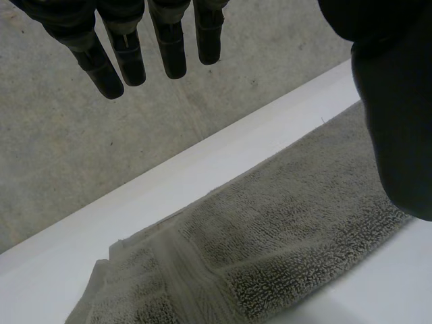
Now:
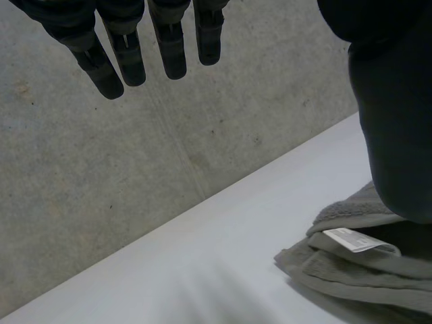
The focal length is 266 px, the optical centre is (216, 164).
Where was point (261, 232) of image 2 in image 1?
[264, 154]
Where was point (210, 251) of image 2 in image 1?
[216, 173]
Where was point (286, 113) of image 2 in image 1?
[282, 55]
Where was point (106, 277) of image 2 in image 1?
[113, 205]
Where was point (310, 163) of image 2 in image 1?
[307, 101]
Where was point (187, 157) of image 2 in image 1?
[186, 97]
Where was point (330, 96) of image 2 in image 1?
[326, 41]
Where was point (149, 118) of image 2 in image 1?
[146, 54]
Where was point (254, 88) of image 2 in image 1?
[252, 28]
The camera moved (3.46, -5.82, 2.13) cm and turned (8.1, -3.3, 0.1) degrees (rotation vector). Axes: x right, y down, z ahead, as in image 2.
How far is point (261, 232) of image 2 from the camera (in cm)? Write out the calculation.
In image 1: (264, 154)
Lens distortion: small
With the camera's turn undone = (264, 154) rotated by (-8.1, 3.3, -0.1) degrees = (280, 192)
Disparity in y = 192 - 232 = -40 px
Pixels from centre = 192 - 164 = 28 px
Depth = (focal length × move down - pixels from centre × move ahead) / disparity = (266 × (-5.82) - 28 × 2.13) / (-40) = (-1548.12 - 59.64) / (-40) = -1607.76 / (-40) = 40.2 cm
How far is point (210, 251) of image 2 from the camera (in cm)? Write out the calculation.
In image 1: (216, 173)
Lens distortion: small
With the camera's turn undone = (216, 173) rotated by (-8.1, 3.3, -0.1) degrees = (232, 211)
Disparity in y = 211 - 251 = -40 px
Pixels from centre = 211 - 164 = 47 px
Depth = (focal length × move down - pixels from centre × move ahead) / disparity = (266 × (-5.82) - 47 × 2.13) / (-40) = (-1548.12 - 100.11) / (-40) = -1648.23 / (-40) = 41.2 cm
